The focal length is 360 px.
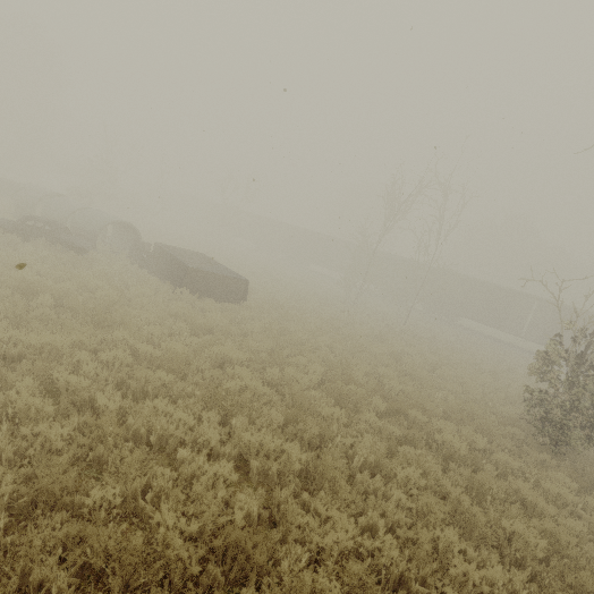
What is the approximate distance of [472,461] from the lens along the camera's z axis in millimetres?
8370

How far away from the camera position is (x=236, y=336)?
11.5m

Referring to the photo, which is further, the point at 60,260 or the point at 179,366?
the point at 60,260

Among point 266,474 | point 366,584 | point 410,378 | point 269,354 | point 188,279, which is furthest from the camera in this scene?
point 188,279

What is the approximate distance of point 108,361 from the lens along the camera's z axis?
25.0 ft

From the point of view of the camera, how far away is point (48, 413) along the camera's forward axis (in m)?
5.36

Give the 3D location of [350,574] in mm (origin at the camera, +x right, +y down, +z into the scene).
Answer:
(594, 3069, 4075)

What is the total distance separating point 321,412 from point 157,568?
5105 millimetres

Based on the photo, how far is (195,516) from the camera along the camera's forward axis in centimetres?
467

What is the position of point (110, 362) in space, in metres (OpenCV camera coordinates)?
(-3.78, 1.32, 7.30)

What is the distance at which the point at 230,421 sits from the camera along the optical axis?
6807 millimetres

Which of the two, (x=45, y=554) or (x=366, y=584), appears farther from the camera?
(x=366, y=584)

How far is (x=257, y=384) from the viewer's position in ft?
26.6

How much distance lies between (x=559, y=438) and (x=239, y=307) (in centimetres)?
1119

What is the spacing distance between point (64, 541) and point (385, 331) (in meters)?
18.2

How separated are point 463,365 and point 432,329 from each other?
10.7 meters

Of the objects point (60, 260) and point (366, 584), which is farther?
point (60, 260)

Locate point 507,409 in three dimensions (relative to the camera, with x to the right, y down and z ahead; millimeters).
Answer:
(7272, 3906, 12757)

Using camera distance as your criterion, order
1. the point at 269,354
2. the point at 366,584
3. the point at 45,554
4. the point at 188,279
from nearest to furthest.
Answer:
the point at 45,554, the point at 366,584, the point at 269,354, the point at 188,279

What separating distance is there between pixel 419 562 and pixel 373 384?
5887 mm

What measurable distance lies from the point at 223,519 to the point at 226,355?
18.2 feet
